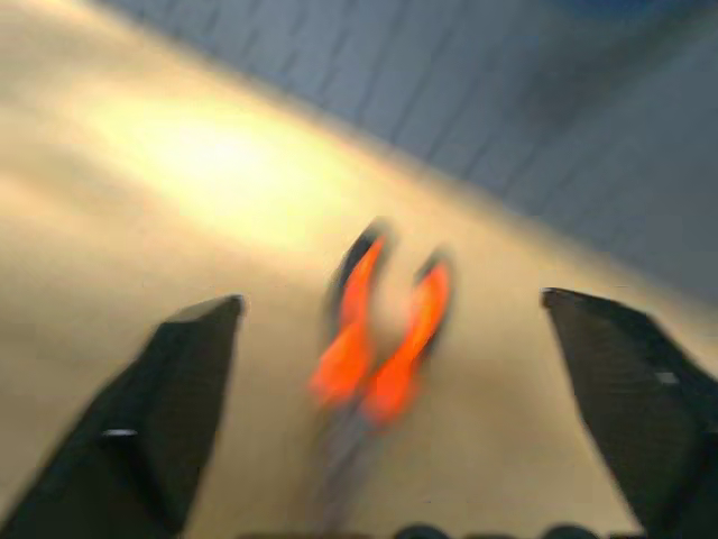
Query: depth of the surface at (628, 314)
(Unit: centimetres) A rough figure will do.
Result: Roughly 8 cm from the viewpoint.
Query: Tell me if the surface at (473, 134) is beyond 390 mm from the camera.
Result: no
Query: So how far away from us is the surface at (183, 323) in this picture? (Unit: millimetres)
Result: The depth is 80 mm.
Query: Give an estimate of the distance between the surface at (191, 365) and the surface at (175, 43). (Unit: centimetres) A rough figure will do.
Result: Estimated: 25 cm.
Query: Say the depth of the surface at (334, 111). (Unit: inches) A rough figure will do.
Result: That's 10 in.
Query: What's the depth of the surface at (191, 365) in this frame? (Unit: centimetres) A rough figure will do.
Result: The depth is 8 cm.
